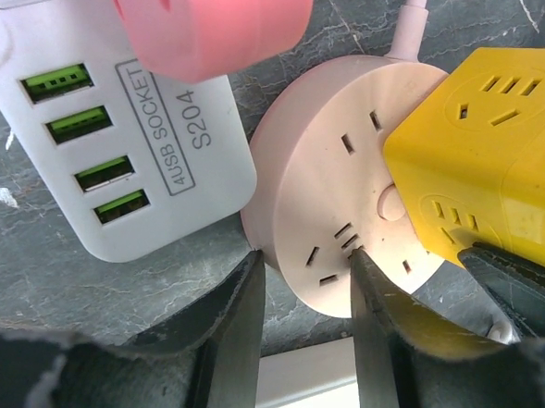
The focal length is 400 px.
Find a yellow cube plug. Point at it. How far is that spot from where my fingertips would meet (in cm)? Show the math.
Where the fingertips would meet: at (306, 260), depth ≈ 14.9 cm
Yellow cube plug: at (526, 153), depth ≈ 10.1 cm
Ahead = object depth - fingertip depth = 10.1 - 14.9 = -4.8 cm
Right of the fingertips ≈ 5.7 cm
Down from the fingertips ≈ -3.3 cm
Straight-line distance = √(ahead² + right² + down²) = √((-4.8)² + 5.7² + (-3.3)²) = 8.1 cm
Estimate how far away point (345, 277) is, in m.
0.151
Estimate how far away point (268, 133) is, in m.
0.133
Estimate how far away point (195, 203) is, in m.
0.109
